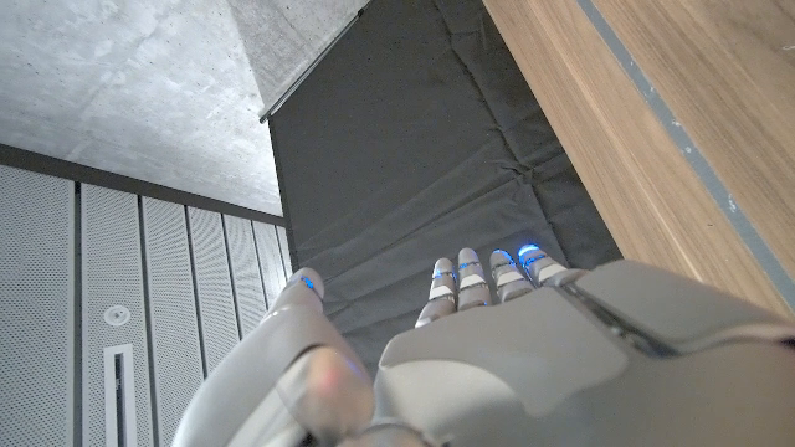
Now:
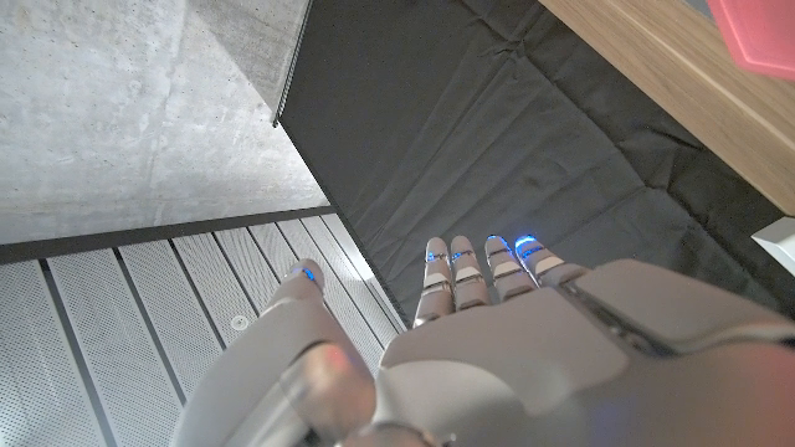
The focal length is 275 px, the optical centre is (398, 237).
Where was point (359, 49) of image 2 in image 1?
[375, 95]
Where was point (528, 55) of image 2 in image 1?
[533, 185]
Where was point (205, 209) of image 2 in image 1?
[143, 167]
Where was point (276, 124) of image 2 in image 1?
[263, 121]
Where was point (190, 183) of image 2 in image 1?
[136, 134]
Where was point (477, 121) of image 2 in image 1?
[465, 221]
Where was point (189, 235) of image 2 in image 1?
[107, 187]
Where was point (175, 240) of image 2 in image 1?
[85, 186]
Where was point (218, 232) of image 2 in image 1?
[146, 198]
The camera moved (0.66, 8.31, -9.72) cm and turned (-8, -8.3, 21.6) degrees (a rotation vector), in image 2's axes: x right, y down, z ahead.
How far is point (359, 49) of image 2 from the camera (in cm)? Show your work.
Same point in image 1: (375, 95)
Lens distortion: small, but non-square pixels can throw off triangulation
Estimated depth ~ 93.1 cm
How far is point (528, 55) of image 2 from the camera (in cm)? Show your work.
Same point in image 1: (533, 185)
Lens distortion: small, but non-square pixels can throw off triangulation
Estimated depth ~ 63.5 cm
